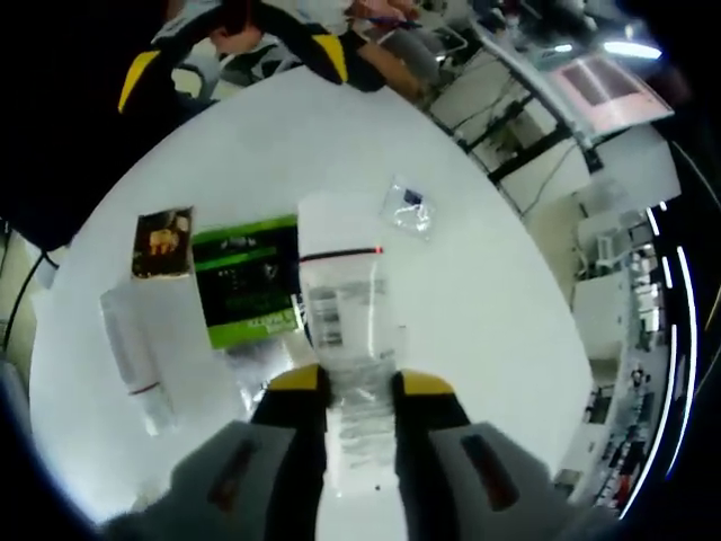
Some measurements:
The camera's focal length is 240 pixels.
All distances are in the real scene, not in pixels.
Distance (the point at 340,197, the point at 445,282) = 0.18 meters
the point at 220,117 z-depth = 0.20 meters
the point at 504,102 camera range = 1.03 meters
